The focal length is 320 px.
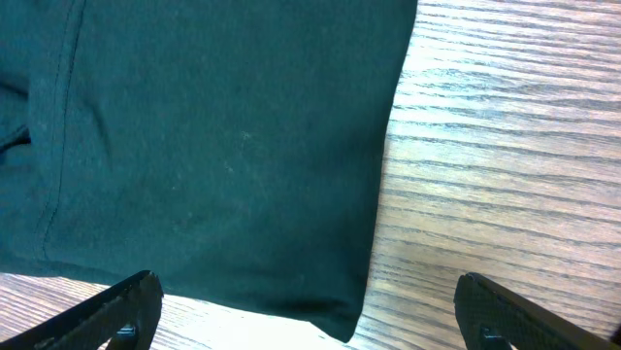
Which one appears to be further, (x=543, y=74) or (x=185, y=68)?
(x=185, y=68)

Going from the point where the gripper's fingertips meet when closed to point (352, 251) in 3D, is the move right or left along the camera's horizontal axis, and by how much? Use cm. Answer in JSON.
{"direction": "right", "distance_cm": 2.6}

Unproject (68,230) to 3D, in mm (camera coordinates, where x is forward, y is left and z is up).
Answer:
(212, 163, -39)

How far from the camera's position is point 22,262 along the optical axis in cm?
22.5

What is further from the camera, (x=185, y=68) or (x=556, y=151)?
(x=185, y=68)

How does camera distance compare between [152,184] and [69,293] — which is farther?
[69,293]

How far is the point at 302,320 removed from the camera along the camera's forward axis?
7.35 inches

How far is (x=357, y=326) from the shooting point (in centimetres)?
18.3

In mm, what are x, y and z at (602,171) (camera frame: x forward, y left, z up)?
(151, -143, 1)

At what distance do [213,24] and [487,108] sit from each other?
6.18 inches

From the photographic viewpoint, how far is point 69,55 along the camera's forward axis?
0.202 m

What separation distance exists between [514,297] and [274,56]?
15.4cm

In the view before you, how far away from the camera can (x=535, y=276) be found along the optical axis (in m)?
0.161

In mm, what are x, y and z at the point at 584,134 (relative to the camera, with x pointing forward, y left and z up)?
(151, -135, 19)

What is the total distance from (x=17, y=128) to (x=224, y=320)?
0.198 metres

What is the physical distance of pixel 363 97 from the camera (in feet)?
0.553

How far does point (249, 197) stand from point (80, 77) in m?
0.139

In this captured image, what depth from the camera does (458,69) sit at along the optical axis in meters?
0.161

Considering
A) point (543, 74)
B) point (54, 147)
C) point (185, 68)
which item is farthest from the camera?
point (54, 147)

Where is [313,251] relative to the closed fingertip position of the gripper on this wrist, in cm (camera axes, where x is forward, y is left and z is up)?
(8.5, -0.4, -0.9)

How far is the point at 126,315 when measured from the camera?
7.7cm

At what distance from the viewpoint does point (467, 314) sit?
0.089 m

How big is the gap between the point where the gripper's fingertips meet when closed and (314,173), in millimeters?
88

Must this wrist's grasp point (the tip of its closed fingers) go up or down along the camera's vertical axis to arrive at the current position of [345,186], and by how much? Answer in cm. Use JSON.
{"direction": "up", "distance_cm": 2.8}

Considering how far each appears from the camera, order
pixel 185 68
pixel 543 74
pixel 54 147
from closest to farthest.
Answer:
pixel 543 74 < pixel 185 68 < pixel 54 147

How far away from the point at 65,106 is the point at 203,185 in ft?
0.360

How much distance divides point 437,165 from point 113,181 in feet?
0.650
